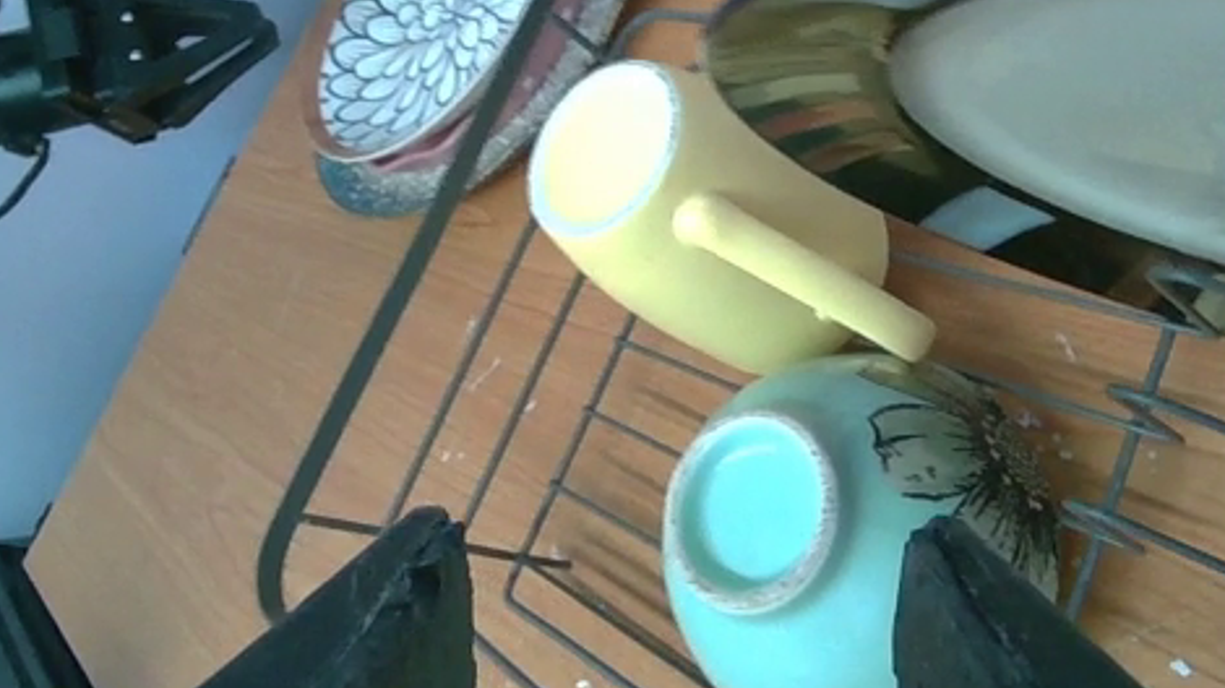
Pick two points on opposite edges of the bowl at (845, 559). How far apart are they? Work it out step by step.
Physical span ~ 11.4 cm
Opposite edges: (714, 687), (989, 394)
Span in pixels = sqrt((989 - 714)**2 + (687 - 394)**2) = 402 px
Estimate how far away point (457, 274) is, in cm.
52.1
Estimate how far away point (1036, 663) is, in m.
0.065
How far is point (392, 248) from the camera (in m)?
0.570
